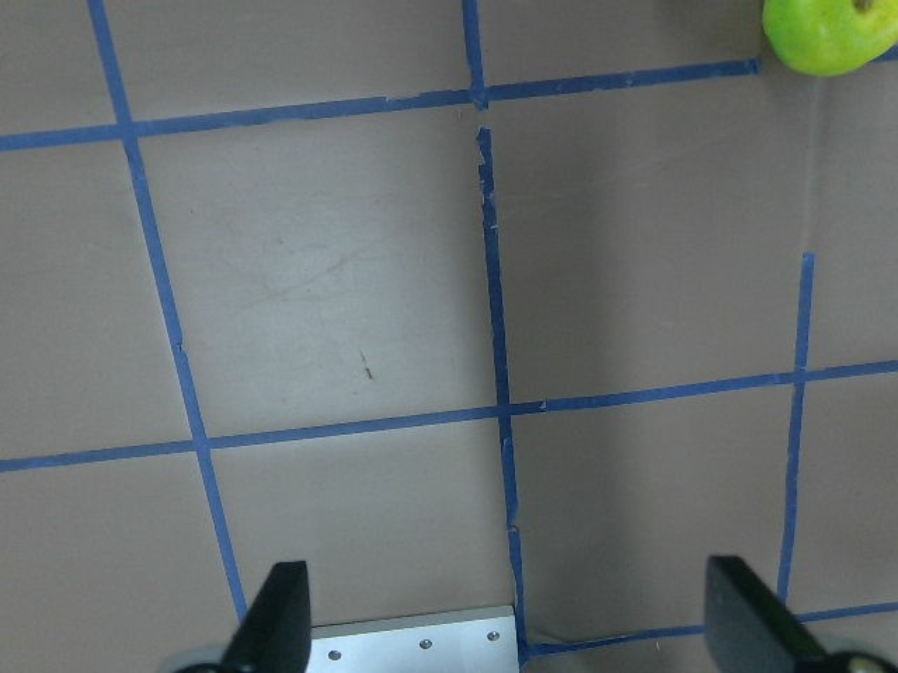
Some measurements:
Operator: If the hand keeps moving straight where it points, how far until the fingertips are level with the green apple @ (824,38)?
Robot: 25.3 centimetres
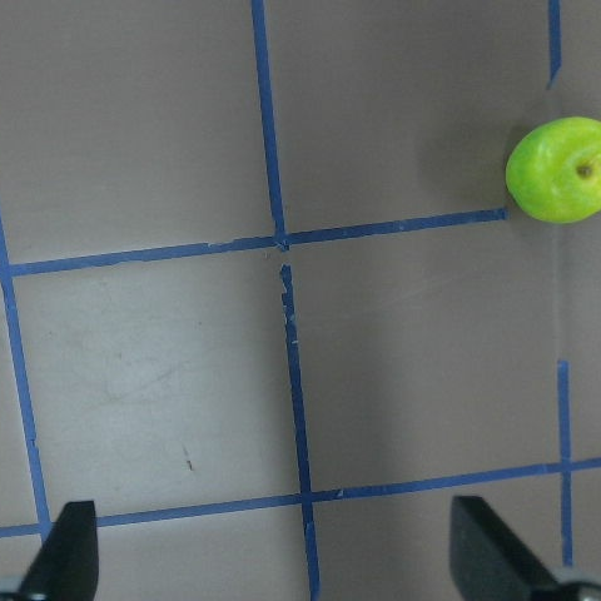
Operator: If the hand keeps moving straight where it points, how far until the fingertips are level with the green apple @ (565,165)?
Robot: 28.9 centimetres
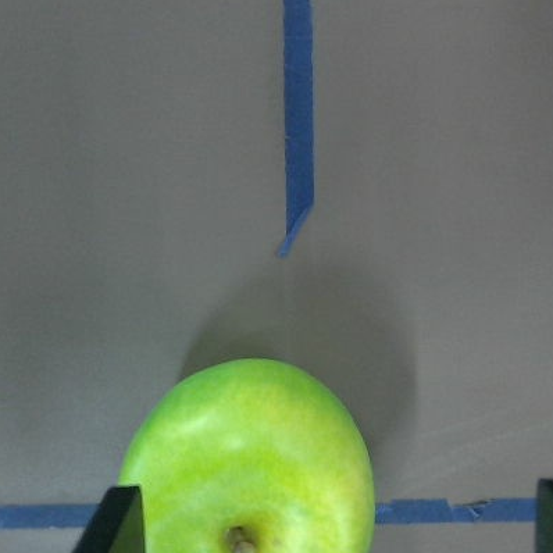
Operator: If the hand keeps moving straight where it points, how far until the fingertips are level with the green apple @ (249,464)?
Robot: 1.6 centimetres
